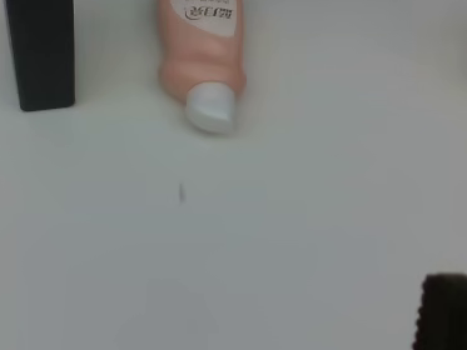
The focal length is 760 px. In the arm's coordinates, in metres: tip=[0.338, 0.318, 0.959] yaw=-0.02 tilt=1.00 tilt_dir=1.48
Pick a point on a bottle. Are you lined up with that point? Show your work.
Bottle: at (41, 1)
Where the gripper would land, going straight down: below the picture
Error right in the picture: about -0.040 m
Error up in the picture: about 0.215 m
Picture right, in the arm's axes = (cos(yaw), sin(yaw)) = (cos(-0.02), sin(-0.02)) = (1.000, -0.020)
Picture up, in the arm's axes = (-sin(yaw), cos(yaw)) = (0.020, 1.000)
Move = error right * picture right + error up * picture up = -0.040 * (1.000, -0.020) + 0.215 * (0.020, 1.000) = (-0.036, 0.216) m
Goal = tip + move = (0.338, 0.318) + (-0.036, 0.216) = (0.302, 0.534) m
Length of the move = sqrt((-0.036)^2 + 0.216^2) = 0.219 m
Lined up (within 0.02 m)? 0.219 >= 0.02, so no
